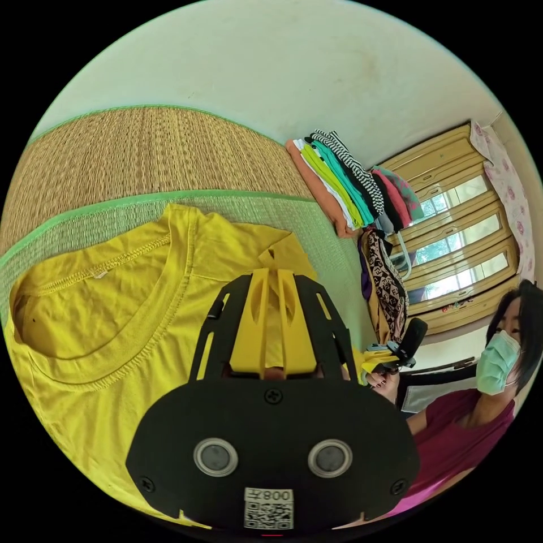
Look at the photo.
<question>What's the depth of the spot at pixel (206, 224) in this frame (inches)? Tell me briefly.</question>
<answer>The spot at pixel (206, 224) lies at roughly 7.9 inches from the camera.</answer>
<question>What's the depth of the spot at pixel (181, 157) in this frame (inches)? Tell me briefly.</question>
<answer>The spot at pixel (181, 157) lies at roughly 8.1 inches from the camera.</answer>
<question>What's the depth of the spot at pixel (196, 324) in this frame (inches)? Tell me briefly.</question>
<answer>The spot at pixel (196, 324) lies at roughly 6.6 inches from the camera.</answer>
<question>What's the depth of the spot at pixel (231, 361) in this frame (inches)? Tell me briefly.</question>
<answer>The spot at pixel (231, 361) lies at roughly 2.5 inches from the camera.</answer>
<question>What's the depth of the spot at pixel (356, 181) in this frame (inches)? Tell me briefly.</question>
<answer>The spot at pixel (356, 181) lies at roughly 17.0 inches from the camera.</answer>
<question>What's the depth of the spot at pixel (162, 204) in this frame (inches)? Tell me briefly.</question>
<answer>The spot at pixel (162, 204) lies at roughly 6.9 inches from the camera.</answer>
